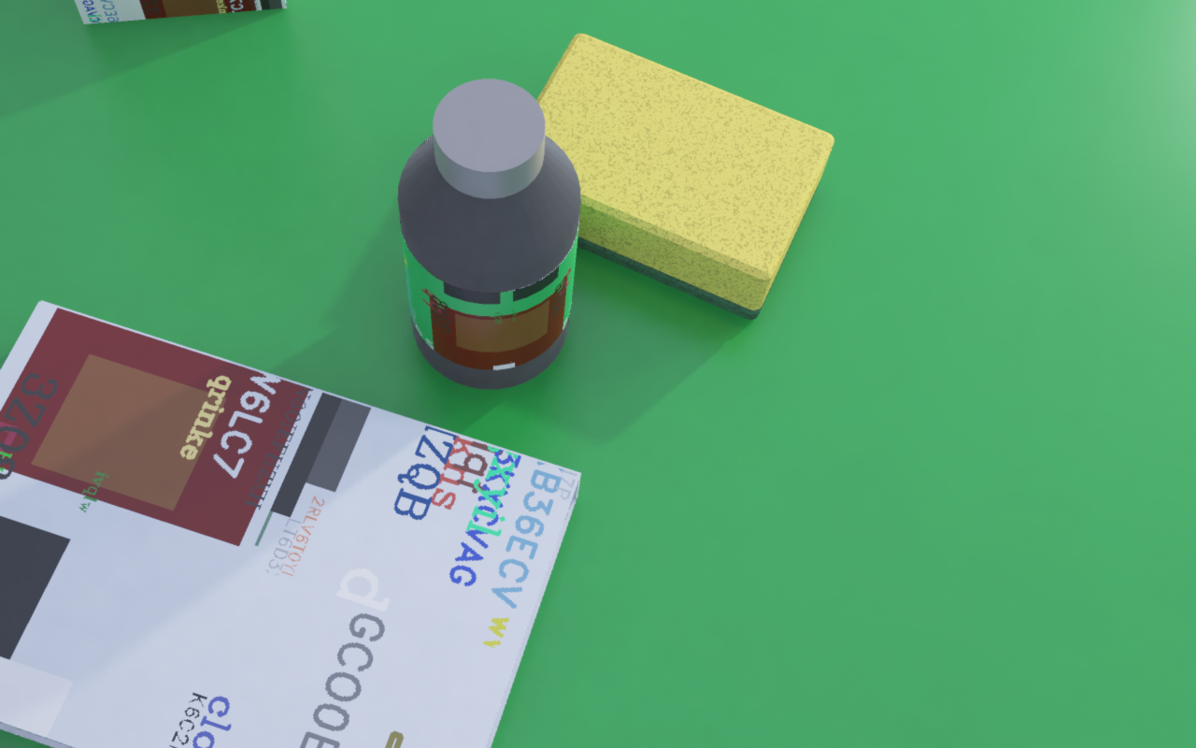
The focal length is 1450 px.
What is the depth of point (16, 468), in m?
0.43
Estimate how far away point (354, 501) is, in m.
0.44
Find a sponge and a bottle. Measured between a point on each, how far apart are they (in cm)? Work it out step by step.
Sponge: pixel (681, 173), depth ≈ 48.1 cm
Bottle: pixel (490, 237), depth ≈ 40.1 cm
Offset across the image ≈ 6.4 cm
Depth offset = 48.1 - 40.1 = 8.0 cm
Straight-line distance = √(offset across the image² + depth offset²) = √(6.4² + 8.0²) = 10.2 cm
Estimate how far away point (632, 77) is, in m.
0.50
